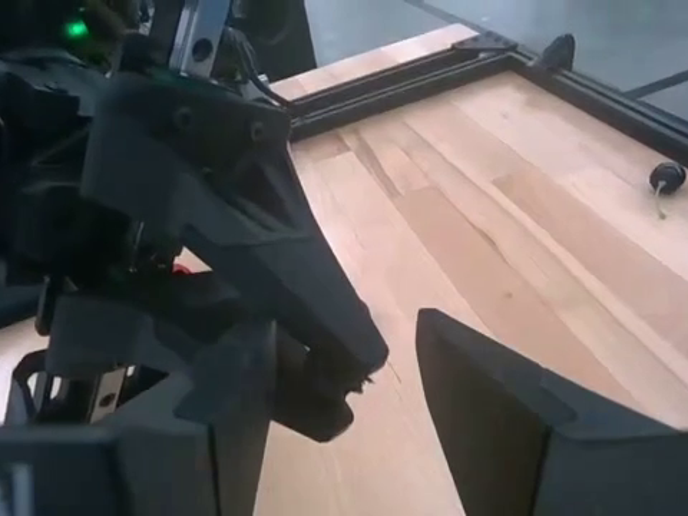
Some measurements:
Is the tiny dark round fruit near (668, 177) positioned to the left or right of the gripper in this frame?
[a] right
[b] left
a

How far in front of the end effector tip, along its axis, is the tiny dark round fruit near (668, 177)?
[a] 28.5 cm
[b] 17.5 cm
a

